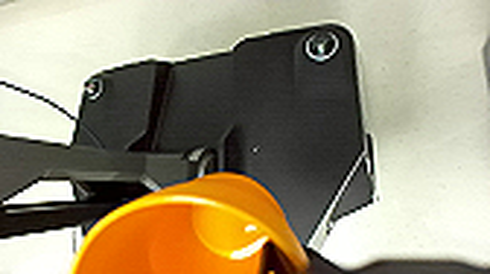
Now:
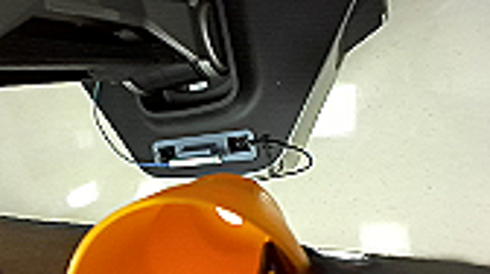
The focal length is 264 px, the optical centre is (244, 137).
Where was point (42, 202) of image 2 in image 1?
out of view
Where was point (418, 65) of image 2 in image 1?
[411, 239]
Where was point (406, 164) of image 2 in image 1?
out of view
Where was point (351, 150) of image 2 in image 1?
out of view
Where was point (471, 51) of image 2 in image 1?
[463, 235]
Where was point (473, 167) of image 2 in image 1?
out of view
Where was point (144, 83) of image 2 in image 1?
hidden
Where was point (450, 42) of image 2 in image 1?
[442, 222]
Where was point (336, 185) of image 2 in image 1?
out of view
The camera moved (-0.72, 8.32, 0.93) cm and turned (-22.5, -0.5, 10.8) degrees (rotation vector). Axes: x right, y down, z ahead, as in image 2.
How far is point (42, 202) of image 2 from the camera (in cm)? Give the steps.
Same point in image 1: out of view, so can't triangulate
Depth: about 132.5 cm
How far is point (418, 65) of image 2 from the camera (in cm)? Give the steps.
Same point in image 1: (411, 239)
Lens distortion: small
Corrected for the turn = (411, 239) rotated by (22.5, 0.5, -10.8) degrees = (412, 100)
Disparity in y = 100 - 65 = 35 px
Pixels from centre = 100 - 137 = -37 px
Depth = (focal length * move down - pixels from centre * move ahead) / disparity = (264 * 8.32 - (-37) * 0.93) / 35 = (2196.48 - (-34.41)) / 35 = 2230.89 / 35 = 63.7 cm
